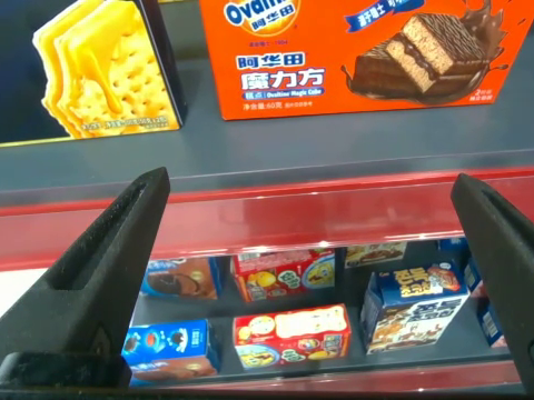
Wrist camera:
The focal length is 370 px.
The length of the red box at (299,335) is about 0.139 meters.
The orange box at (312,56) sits 0.199 meters from the camera.
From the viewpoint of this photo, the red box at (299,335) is 0.438 meters away.
